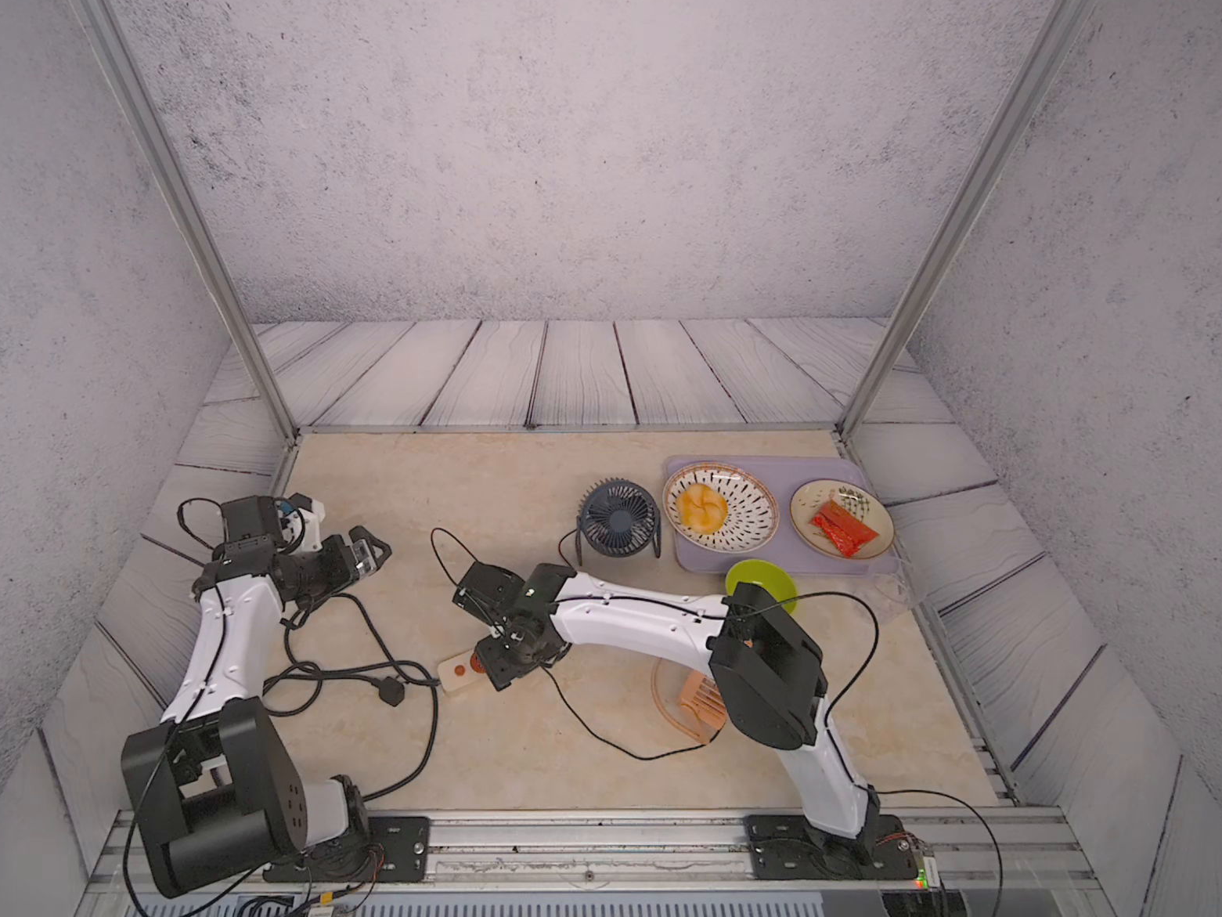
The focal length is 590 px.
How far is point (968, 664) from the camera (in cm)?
93.3
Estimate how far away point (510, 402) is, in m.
1.22
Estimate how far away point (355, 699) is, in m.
0.88
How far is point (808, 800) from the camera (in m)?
0.62
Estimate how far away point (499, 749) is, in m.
0.83
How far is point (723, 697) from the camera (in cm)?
51.0
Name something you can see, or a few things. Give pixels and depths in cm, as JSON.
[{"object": "dark grey desk fan", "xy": [633, 501], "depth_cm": 97.0}, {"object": "lilac plastic tray", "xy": [787, 475], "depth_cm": 112.0}, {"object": "knotted bread roll", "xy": [702, 509], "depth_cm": 104.9}, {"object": "beige plate with leaf pattern", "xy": [843, 518], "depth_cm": 106.0}, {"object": "red snack packet", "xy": [832, 522], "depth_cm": 104.2}]
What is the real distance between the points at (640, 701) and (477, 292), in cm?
72.2
